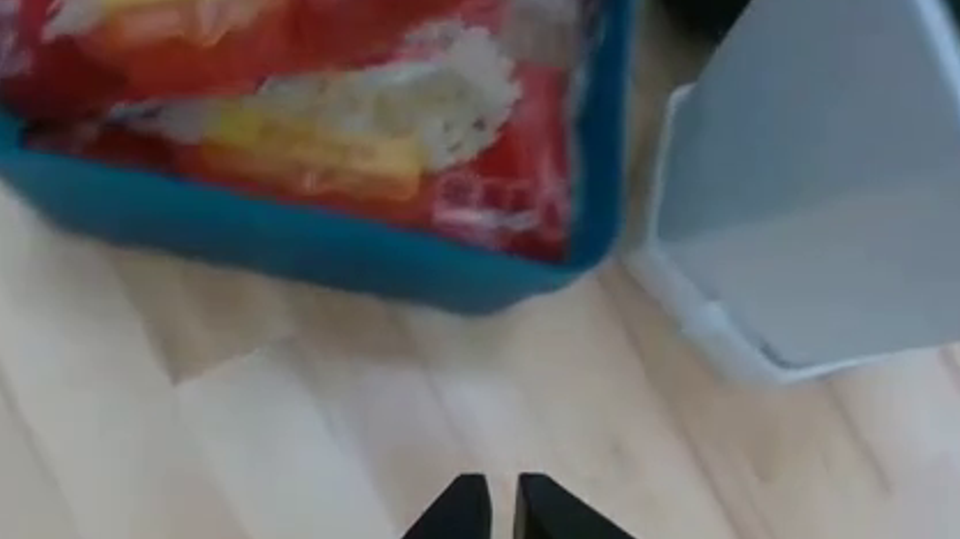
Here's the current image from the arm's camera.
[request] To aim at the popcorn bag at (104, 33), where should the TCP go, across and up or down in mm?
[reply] Left 94 mm; up 72 mm.
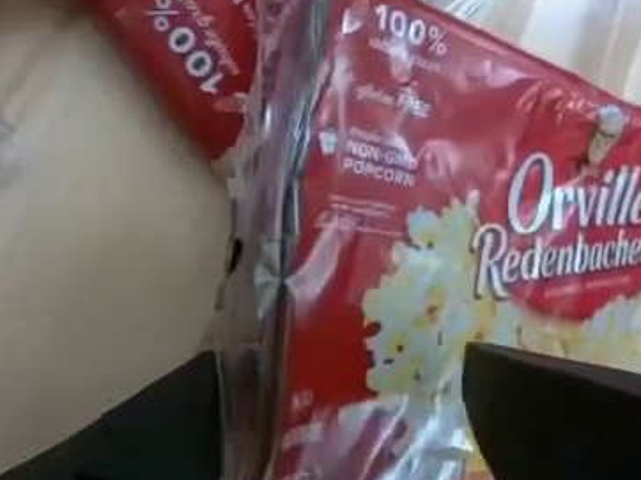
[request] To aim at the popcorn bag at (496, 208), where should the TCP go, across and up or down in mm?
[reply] Right 33 mm; up 28 mm.
